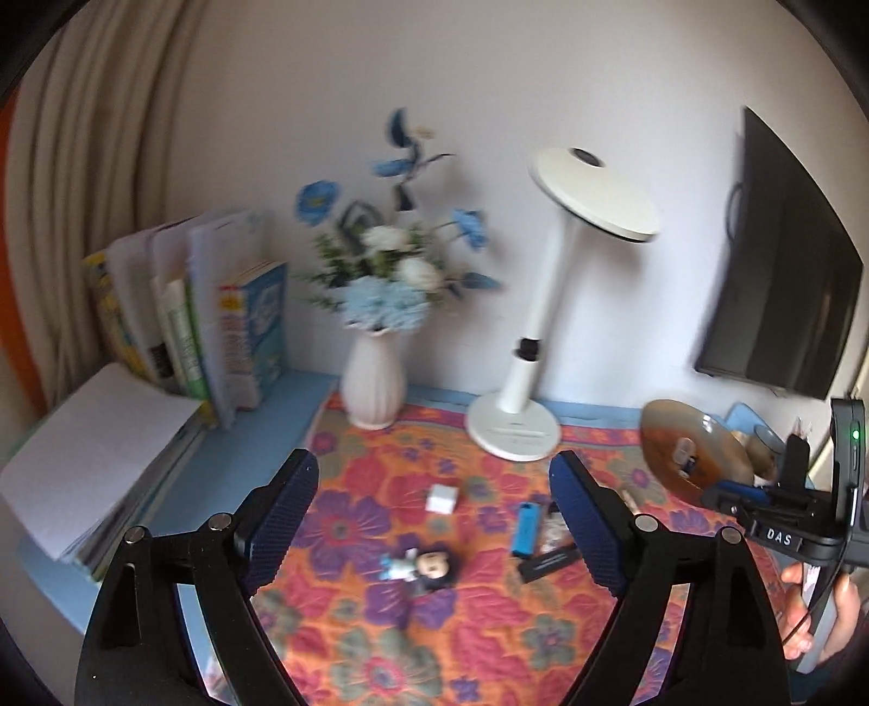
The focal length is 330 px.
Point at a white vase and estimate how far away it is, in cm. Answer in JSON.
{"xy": [372, 380], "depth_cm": 44.2}
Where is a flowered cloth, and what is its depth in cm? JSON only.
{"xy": [354, 638], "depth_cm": 21.6}
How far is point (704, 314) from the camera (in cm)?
53.7
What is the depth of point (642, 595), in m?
0.045
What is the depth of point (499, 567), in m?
0.309
